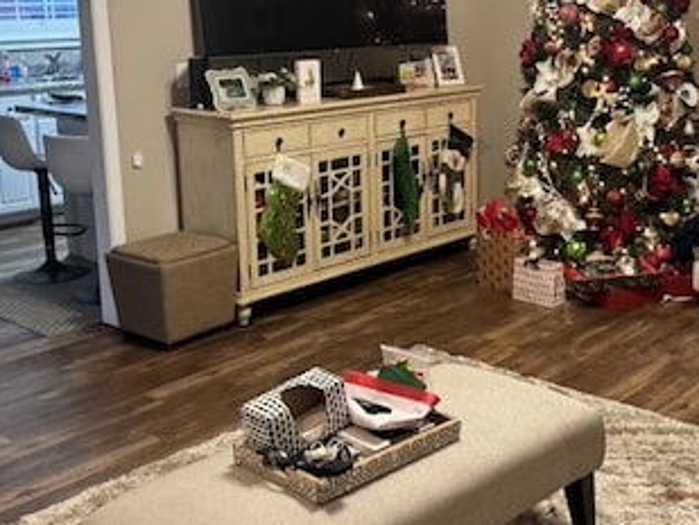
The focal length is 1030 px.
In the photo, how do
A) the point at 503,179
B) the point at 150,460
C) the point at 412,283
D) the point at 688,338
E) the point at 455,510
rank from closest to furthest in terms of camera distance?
the point at 455,510
the point at 150,460
the point at 688,338
the point at 412,283
the point at 503,179

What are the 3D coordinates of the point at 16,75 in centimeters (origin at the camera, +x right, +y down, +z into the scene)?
(-237, -135, 764)

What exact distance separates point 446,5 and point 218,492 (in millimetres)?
4264

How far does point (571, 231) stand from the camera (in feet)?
16.5

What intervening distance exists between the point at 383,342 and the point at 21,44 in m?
4.54

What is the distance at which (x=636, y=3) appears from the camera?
4.74 meters

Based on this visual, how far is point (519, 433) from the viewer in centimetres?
264

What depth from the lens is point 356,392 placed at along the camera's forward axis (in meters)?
2.64

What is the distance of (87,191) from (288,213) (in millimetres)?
1155

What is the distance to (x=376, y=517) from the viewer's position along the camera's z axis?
2.27 metres

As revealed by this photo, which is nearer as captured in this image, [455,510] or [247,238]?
[455,510]

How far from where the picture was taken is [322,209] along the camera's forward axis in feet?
16.6

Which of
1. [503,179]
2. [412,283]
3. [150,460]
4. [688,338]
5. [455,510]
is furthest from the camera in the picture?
[503,179]

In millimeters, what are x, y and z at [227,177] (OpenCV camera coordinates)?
(-540, -384, 4696)

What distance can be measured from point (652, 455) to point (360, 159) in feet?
7.71

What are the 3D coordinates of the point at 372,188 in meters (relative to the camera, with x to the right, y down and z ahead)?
(0.12, -0.38, 5.28)

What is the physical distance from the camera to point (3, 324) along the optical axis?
5.05 meters

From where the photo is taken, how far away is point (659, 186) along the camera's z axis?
16.0 feet

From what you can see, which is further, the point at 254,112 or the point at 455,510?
the point at 254,112

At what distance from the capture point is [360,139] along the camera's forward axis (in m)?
5.15

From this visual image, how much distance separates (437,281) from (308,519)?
3.30 metres

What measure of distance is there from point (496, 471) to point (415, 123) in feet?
10.4
